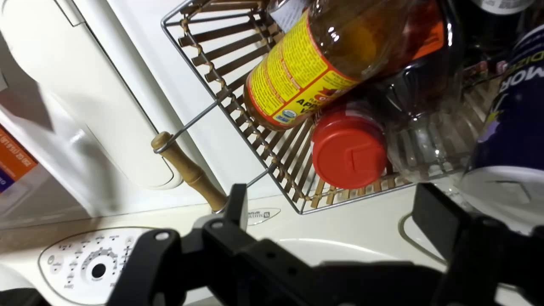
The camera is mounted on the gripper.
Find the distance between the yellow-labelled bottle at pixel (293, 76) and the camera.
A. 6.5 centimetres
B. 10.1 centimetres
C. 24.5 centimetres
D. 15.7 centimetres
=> C
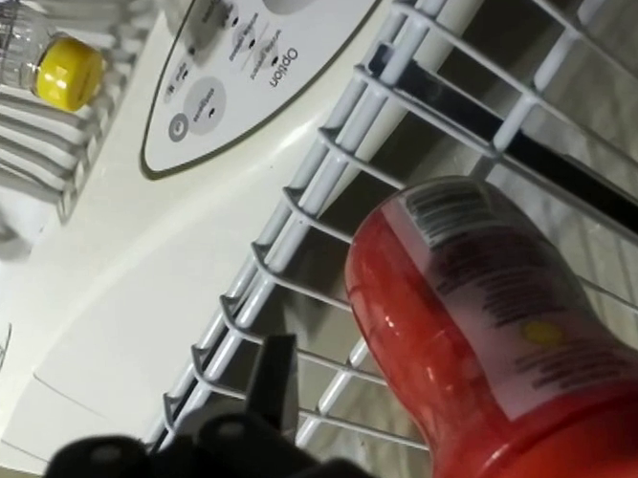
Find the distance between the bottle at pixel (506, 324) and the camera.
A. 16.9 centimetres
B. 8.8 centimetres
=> A
